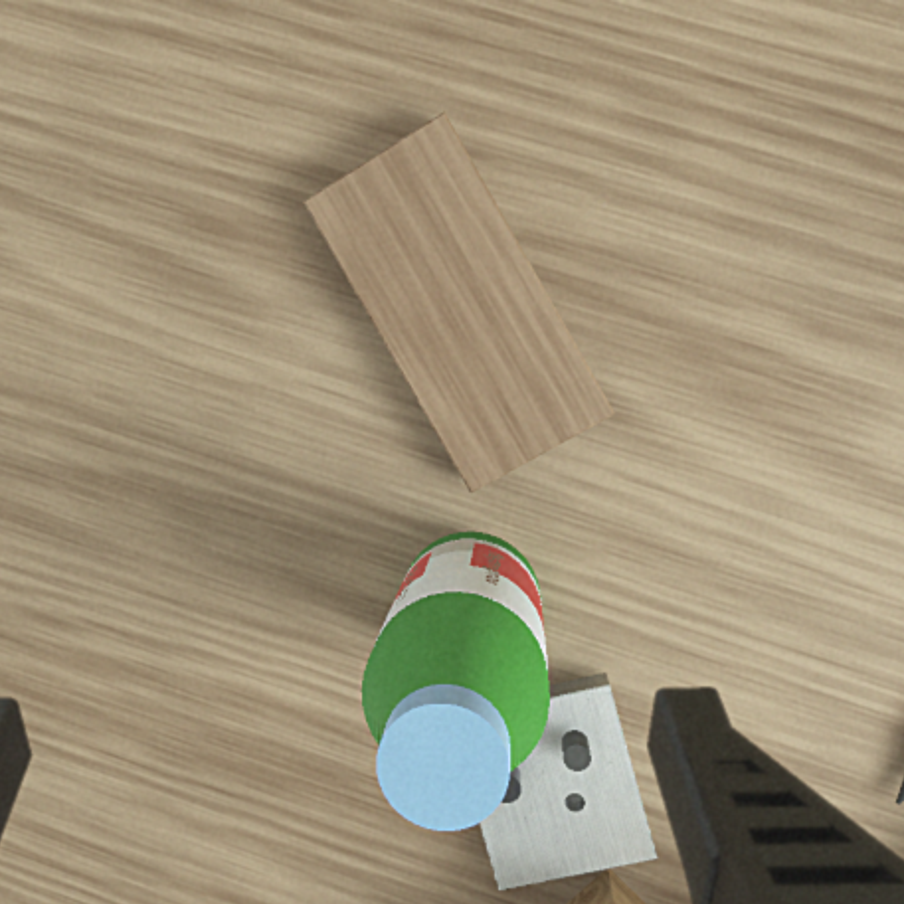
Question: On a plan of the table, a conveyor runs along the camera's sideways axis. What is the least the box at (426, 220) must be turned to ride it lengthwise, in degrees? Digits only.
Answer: 60

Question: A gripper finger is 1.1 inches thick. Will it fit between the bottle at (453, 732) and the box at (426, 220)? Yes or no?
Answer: No.

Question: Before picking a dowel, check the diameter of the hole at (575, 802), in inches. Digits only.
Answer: 0.3

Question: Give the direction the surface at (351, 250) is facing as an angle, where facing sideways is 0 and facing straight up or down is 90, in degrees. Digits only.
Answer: 90

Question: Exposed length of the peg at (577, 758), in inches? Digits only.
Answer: 0.5

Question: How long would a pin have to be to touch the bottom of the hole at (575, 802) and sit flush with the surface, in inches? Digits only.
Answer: 0.3

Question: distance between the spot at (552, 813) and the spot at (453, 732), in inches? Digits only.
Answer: 6.4

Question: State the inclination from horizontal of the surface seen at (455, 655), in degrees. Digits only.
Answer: 68

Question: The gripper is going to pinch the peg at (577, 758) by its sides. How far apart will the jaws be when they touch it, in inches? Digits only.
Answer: 0.4

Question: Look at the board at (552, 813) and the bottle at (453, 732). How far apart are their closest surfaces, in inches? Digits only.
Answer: 0.5

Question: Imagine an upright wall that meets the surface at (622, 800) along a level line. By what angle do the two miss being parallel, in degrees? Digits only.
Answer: 90

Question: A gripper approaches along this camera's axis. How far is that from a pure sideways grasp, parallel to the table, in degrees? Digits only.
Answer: 83

